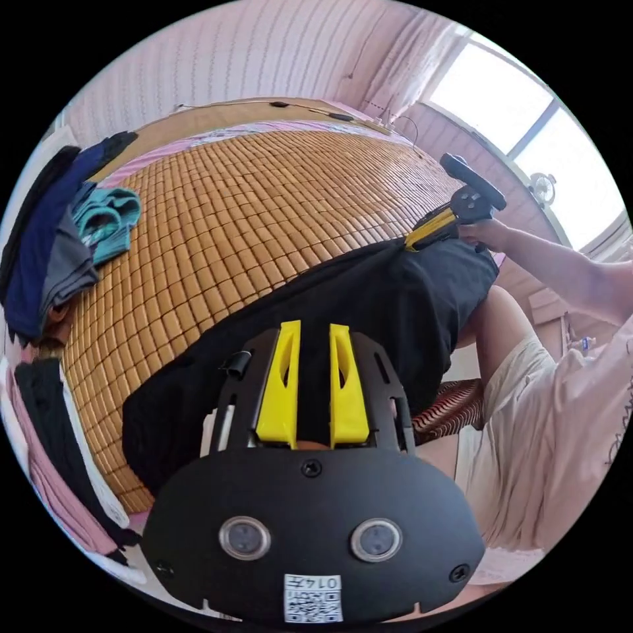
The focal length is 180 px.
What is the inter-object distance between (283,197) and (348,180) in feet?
0.842

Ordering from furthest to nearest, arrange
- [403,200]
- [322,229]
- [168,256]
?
[403,200], [322,229], [168,256]

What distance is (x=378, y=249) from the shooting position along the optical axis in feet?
1.216

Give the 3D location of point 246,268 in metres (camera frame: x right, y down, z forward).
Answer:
(-0.131, -0.098, 0.308)

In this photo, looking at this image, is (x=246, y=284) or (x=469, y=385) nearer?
(x=246, y=284)

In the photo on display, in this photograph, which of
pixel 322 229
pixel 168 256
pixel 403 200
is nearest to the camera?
pixel 168 256

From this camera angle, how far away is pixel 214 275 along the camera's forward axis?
0.289 m

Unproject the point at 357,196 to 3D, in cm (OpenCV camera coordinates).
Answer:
(11.1, -37.7, 46.9)

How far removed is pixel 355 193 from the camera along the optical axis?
474mm

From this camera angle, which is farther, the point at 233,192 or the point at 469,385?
the point at 469,385

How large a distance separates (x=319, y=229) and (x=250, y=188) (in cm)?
22.4

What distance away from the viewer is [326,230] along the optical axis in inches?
15.22

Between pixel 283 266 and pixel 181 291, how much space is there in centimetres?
19.0

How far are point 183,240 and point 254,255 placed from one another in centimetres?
16.5

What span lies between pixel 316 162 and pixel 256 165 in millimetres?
202

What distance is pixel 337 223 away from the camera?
1.325 ft

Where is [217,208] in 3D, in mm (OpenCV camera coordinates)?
(-232, -262, 336)

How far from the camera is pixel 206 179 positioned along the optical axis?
360 millimetres

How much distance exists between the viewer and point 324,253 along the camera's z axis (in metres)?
0.362

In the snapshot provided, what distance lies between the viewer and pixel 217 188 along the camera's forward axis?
0.357 meters

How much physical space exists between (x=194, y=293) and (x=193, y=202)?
26.2cm

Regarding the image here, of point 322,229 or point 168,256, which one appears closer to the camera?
point 168,256

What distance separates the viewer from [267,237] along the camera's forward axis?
0.343 metres
